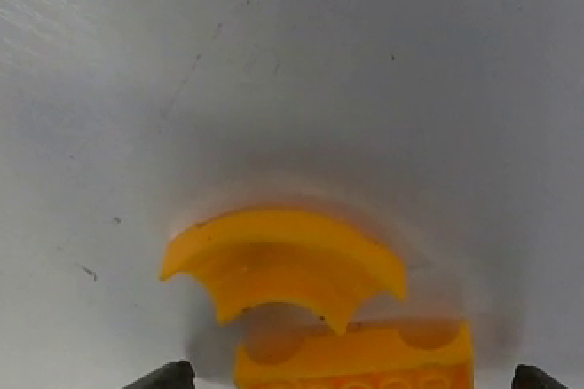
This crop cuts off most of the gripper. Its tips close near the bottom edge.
Question: Distance from the end of the fingers to the orange curved lego at (263, 254), please. Measure in mm.
Answer: 38 mm.

